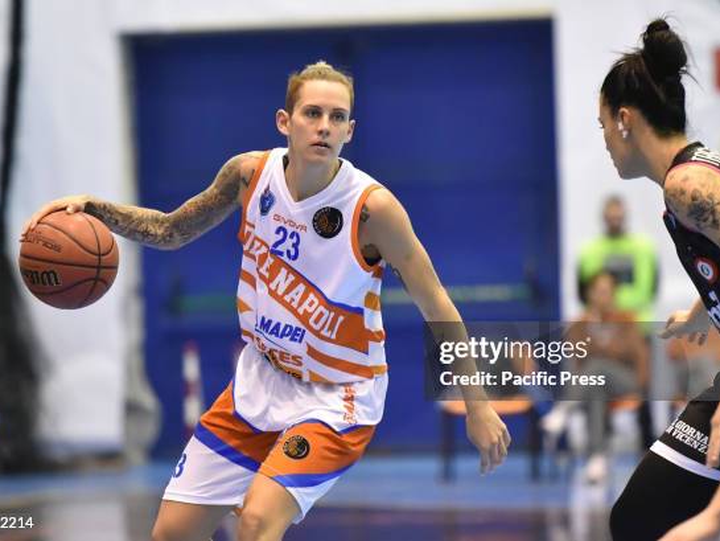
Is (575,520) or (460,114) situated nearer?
(575,520)

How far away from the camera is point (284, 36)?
2309cm

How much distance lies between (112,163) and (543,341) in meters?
14.3

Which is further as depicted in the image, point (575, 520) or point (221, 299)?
point (221, 299)

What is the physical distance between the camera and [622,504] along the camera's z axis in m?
7.53

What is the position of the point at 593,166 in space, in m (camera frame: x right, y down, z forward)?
(1.92, -0.86, 22.01)

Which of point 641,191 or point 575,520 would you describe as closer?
point 575,520

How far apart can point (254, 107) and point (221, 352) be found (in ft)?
7.10

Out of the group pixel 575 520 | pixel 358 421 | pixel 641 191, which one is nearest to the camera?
pixel 358 421

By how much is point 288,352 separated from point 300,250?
341mm

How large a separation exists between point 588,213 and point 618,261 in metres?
2.07

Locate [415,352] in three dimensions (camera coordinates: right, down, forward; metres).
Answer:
(0.48, 0.71, 23.20)

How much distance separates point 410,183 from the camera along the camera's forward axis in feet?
75.8

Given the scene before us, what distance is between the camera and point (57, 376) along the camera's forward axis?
2296 centimetres

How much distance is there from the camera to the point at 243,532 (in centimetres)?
807

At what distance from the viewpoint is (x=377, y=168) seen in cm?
2327

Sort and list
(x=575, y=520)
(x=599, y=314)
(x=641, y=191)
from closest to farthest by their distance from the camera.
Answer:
(x=575, y=520)
(x=599, y=314)
(x=641, y=191)

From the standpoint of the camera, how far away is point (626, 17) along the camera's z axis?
2194 cm

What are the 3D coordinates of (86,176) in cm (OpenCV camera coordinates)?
(-233, -80, 2284)

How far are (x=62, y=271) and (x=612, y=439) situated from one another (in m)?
9.55

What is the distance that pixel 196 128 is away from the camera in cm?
2340

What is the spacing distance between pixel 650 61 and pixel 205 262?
53.5 ft

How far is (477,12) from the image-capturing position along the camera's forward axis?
73.0 ft
